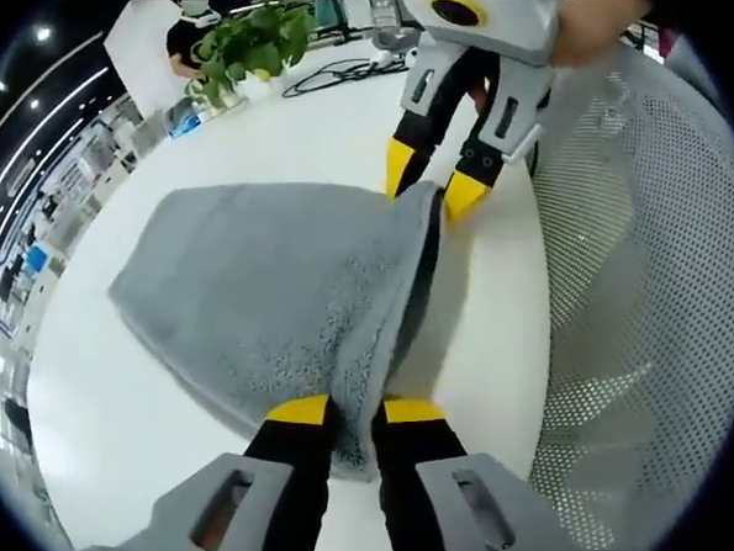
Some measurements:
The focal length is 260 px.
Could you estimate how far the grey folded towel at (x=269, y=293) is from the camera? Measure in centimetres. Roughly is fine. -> about 16 cm
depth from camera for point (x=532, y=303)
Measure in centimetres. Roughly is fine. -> about 13 cm
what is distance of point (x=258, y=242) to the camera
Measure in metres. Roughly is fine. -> about 0.18 m
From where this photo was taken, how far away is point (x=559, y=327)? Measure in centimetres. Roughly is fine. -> about 12 cm
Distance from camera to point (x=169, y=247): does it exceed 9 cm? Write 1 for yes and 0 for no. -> 1
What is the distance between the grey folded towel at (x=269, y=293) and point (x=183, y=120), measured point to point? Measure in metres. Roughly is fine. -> about 0.87 m
